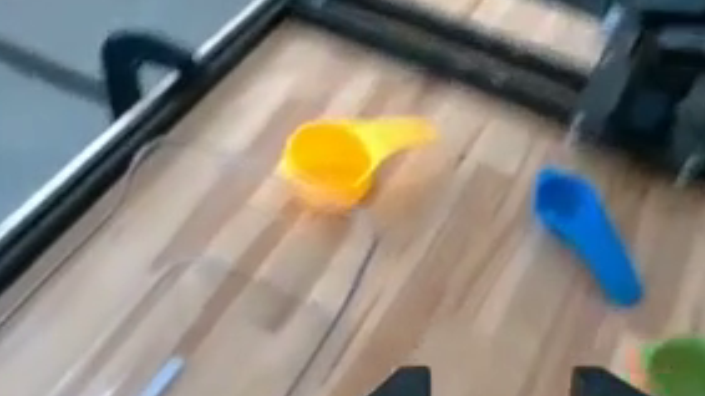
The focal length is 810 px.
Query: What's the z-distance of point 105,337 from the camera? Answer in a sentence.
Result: The camera is 567 millimeters from point 105,337.
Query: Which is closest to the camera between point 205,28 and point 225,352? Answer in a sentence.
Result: The nearer one is point 225,352.
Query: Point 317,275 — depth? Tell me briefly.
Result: Around 616 millimeters.
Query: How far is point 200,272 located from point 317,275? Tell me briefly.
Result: roughly 86 millimeters
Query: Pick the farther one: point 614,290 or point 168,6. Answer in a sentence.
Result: That would be point 168,6.
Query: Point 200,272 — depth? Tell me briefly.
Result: Somewhere near 611 millimeters.
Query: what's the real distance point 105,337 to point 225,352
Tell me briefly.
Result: Approximately 82 millimeters.
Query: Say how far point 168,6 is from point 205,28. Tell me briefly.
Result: Best guess: 150 millimeters.
